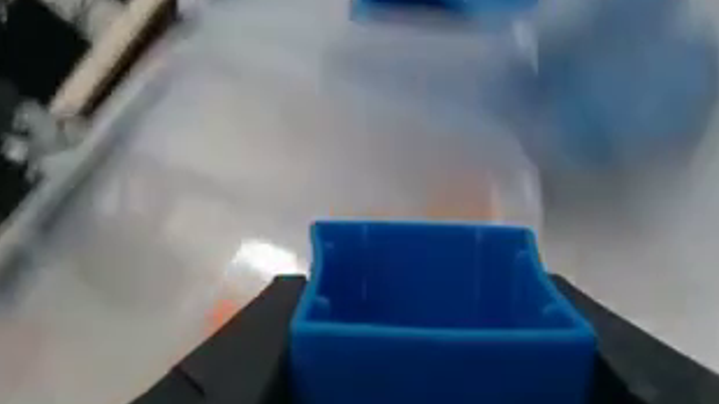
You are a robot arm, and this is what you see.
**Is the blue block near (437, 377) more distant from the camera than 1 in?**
yes

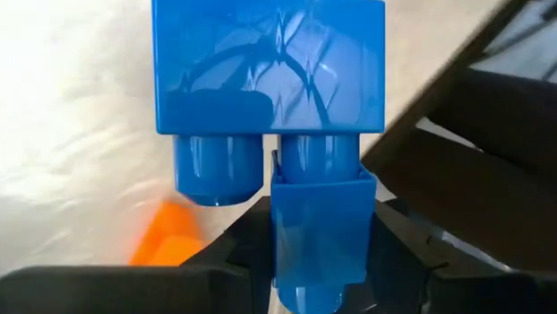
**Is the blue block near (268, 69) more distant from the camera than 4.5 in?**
no

